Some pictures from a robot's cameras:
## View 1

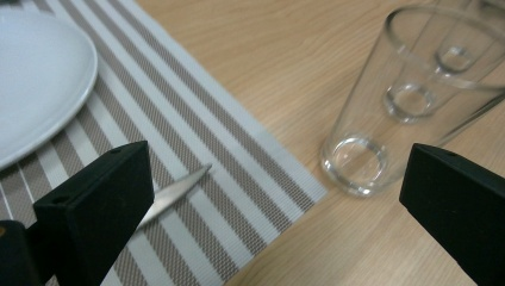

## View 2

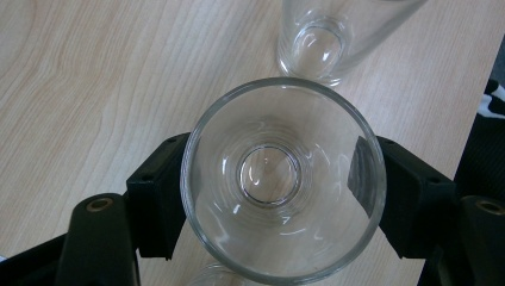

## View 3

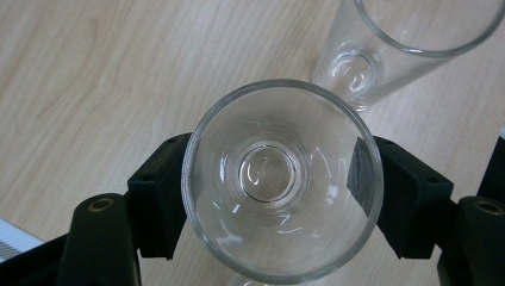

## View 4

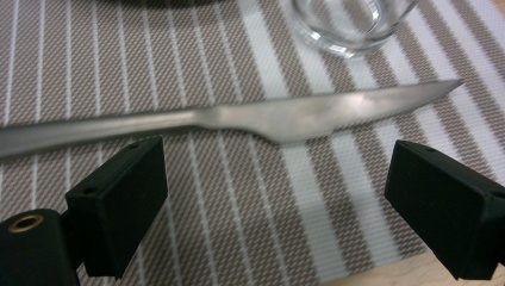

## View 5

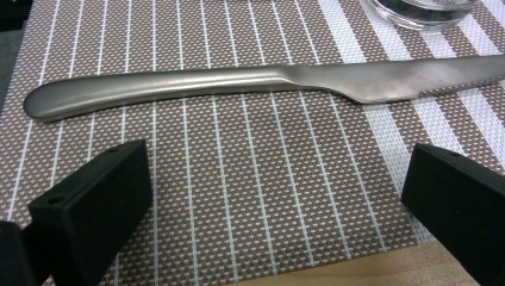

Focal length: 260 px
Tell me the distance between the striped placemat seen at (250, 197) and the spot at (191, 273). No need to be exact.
~3 centimeters
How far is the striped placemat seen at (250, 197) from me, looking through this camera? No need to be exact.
Roughly 9 centimeters.
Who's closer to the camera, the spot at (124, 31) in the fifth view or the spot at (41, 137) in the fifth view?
The spot at (41, 137) in the fifth view is closer to the camera.
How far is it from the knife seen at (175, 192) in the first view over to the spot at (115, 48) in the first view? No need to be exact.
I get 18 centimeters.
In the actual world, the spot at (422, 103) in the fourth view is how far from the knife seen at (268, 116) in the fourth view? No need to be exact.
About 7 centimeters, straight-line.
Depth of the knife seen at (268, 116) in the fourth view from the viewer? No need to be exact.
Roughly 11 centimeters from the viewpoint.
